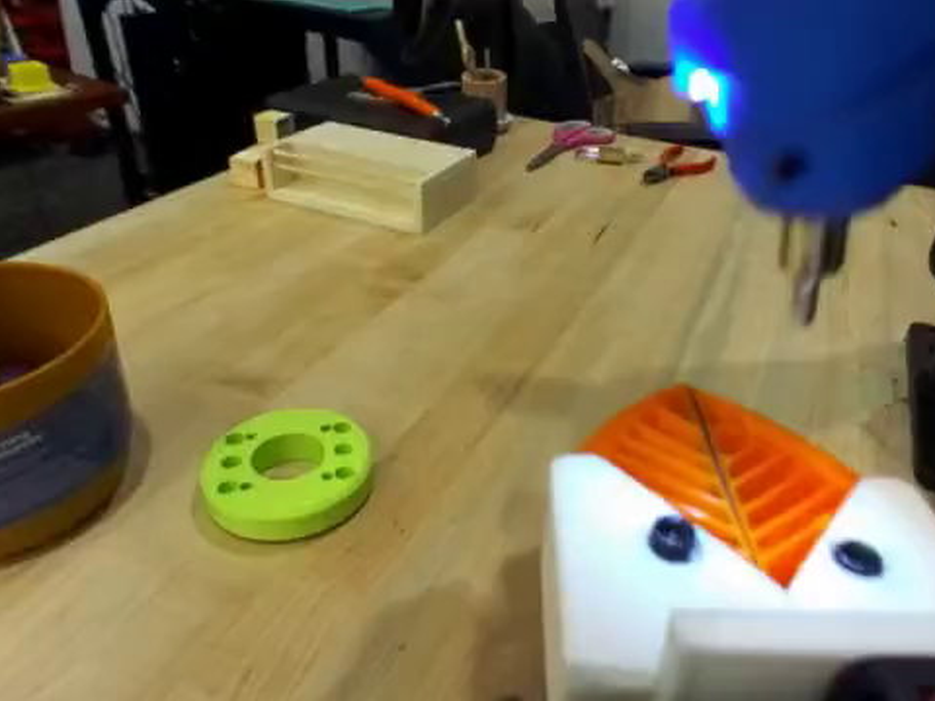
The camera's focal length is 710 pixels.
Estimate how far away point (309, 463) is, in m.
0.396
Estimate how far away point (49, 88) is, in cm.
137.6
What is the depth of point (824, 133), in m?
0.106
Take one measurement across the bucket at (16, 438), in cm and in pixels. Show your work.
Real size ≈ 15.4 cm
Opposite edges: (16, 262), (16, 555)
Apparent size = 555 − 262 = 293 px
